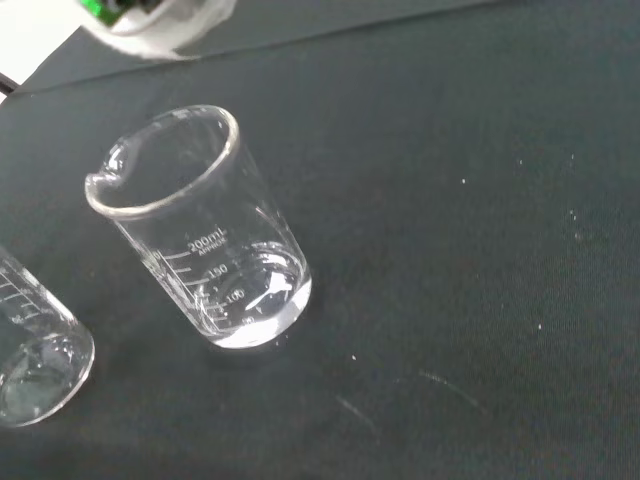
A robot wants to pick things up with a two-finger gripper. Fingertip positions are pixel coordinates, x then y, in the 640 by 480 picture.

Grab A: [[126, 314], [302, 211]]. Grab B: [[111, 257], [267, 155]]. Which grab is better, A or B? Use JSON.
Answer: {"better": "B", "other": "slips"}

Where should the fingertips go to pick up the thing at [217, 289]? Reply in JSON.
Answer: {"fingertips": [[102, 259], [276, 153]]}

